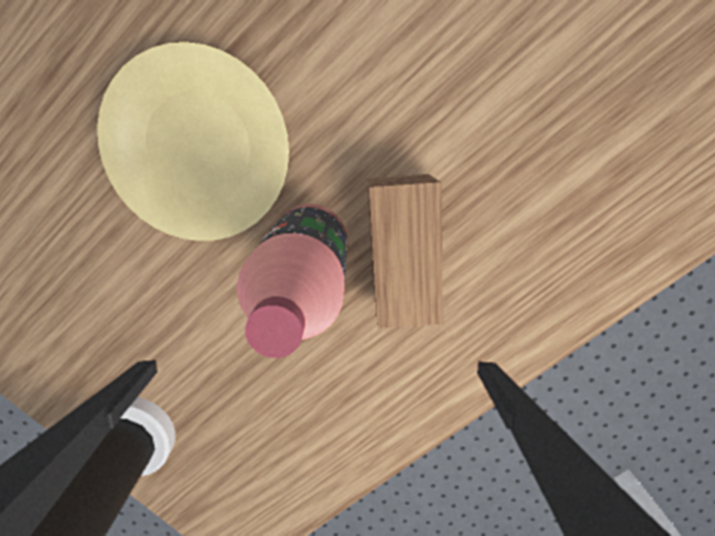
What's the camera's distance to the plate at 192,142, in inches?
~14.9 in

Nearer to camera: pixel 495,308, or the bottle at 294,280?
the bottle at 294,280

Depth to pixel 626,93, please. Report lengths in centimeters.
~37.2 cm

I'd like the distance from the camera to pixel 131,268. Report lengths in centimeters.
~41.9 cm

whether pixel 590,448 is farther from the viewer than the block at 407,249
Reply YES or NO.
YES

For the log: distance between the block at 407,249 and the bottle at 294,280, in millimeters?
~126 mm

